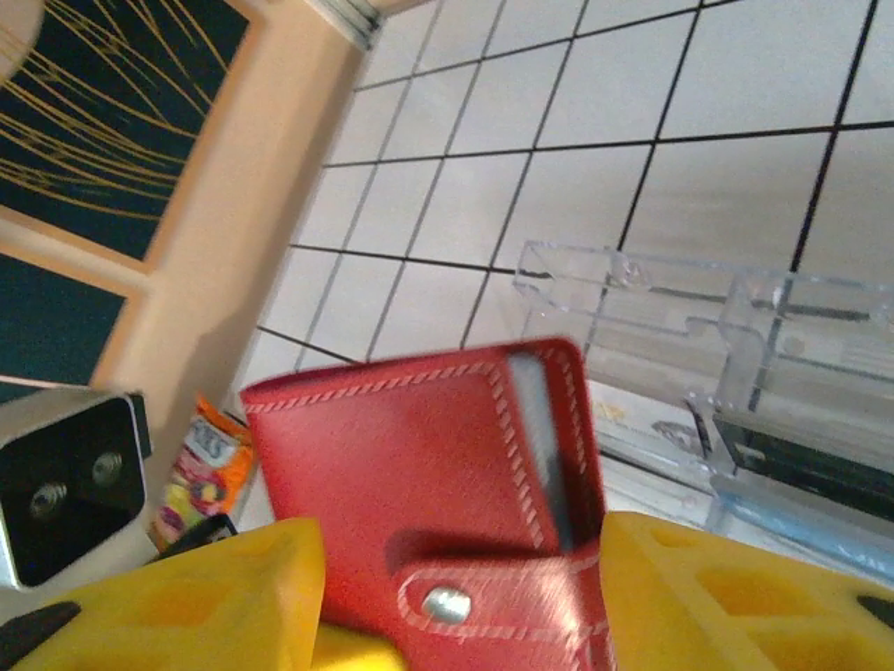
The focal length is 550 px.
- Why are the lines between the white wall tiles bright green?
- They are dark, not green.
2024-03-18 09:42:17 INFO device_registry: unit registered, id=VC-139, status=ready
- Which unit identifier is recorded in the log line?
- The recorded unit identifier is VC-139.
- With a tolerance of 0.9 in, is the gripper pointed at the card holder located at (419,489)? Write 1 for yes and 0 for no.
- 1
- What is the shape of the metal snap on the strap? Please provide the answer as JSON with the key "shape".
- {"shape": "round"}
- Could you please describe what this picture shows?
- Yellow gripper fingers are at a red wallet-like item with a snap strap, in front of a white tiled surface with clear plastic holders and a colourful snack packet nearby.
